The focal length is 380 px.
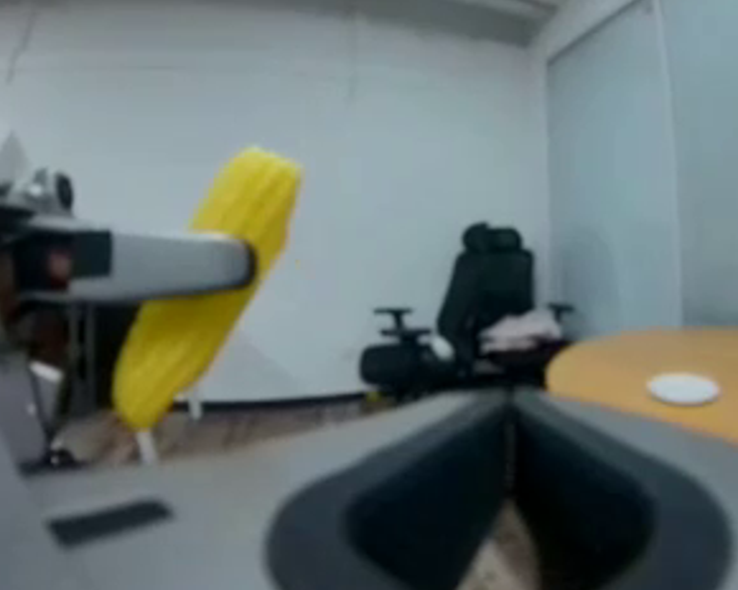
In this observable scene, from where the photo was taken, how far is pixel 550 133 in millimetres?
2195

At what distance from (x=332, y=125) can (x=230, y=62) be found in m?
0.805

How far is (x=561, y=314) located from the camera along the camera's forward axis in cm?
212.1

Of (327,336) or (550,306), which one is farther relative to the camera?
(327,336)

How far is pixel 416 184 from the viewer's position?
2445 millimetres

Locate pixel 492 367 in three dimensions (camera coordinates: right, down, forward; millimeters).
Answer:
(652, 417, 2060)

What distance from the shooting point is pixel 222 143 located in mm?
2362

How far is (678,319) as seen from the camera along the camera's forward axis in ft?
4.375

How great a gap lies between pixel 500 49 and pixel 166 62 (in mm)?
2326

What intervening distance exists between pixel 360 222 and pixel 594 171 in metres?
1.477

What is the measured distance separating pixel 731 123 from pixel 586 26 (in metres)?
1.209

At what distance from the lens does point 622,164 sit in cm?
156.0

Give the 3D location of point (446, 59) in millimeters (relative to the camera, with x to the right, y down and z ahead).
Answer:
(457, -1637, 2336)

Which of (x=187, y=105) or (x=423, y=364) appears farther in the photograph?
(x=187, y=105)

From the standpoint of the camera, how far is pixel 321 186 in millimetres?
2427

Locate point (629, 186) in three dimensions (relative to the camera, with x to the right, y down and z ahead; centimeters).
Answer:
(126.3, -50.5, 153.0)

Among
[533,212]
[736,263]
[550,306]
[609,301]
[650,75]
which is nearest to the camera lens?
[736,263]

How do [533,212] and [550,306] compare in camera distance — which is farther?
[533,212]

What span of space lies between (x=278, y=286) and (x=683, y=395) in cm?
223.1

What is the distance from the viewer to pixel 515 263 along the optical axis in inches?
92.35

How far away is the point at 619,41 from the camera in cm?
139.8

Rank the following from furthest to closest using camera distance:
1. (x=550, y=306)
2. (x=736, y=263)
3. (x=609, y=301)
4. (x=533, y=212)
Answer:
(x=533, y=212) → (x=550, y=306) → (x=609, y=301) → (x=736, y=263)

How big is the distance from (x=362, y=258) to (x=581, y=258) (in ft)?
4.492
